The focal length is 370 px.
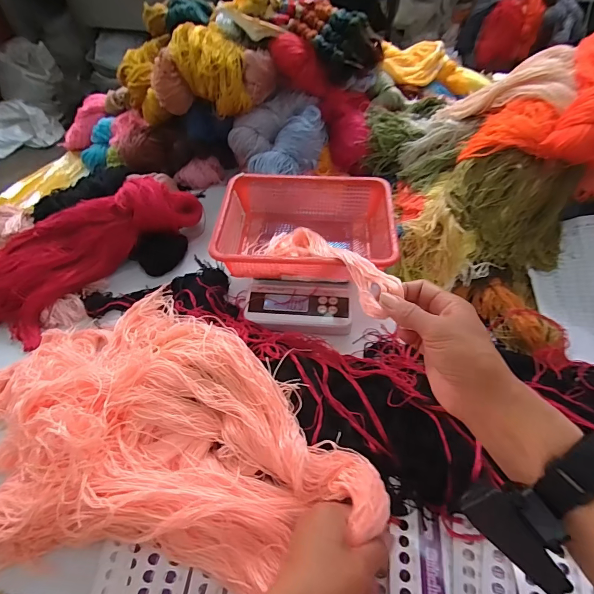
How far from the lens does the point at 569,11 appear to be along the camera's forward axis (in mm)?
1836

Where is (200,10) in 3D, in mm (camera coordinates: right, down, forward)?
(-182, -543, 695)

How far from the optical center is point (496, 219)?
544mm

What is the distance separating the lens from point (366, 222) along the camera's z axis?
0.603 metres

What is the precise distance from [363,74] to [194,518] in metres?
0.792

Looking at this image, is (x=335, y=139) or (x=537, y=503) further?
(x=335, y=139)

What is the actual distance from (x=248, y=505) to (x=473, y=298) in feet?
1.341

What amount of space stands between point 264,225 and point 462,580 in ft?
1.686

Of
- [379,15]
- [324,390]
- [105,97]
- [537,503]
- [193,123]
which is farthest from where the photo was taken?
[379,15]

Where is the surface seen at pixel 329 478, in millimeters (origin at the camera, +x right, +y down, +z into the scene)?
(32, 179, 363)

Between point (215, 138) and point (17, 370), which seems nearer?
point (17, 370)

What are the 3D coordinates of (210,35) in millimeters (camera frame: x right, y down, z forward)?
(-147, -445, 625)

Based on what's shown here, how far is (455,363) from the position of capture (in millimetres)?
296

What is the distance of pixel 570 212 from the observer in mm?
587

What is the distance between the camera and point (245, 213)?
61.5 centimetres

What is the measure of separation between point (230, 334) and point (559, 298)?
1.596ft

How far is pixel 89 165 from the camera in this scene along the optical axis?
76.8 centimetres

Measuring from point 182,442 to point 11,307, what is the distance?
35.4 centimetres

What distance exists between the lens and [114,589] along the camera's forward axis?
345mm

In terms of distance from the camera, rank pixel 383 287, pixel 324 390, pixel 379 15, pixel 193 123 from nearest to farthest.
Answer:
pixel 383 287, pixel 324 390, pixel 193 123, pixel 379 15

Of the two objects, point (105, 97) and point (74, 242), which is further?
point (105, 97)

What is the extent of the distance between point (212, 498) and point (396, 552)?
0.181m

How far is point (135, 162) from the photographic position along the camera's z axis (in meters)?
0.723
